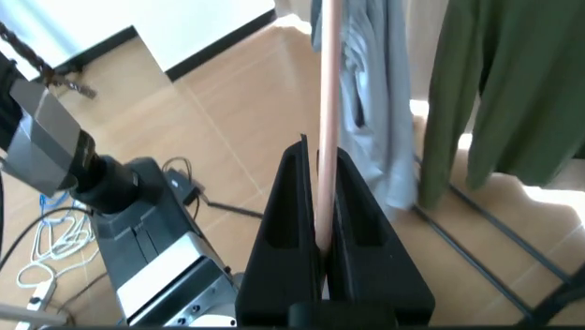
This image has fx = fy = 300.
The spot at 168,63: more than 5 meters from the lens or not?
no

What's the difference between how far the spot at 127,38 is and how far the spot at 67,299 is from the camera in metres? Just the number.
1.29

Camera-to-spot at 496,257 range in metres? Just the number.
0.91

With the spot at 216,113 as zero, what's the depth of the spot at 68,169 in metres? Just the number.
-1.30

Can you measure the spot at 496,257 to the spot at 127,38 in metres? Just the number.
2.94

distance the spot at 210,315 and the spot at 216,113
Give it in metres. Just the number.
1.42

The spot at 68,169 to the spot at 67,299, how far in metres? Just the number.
1.24

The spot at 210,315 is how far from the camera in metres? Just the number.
0.41

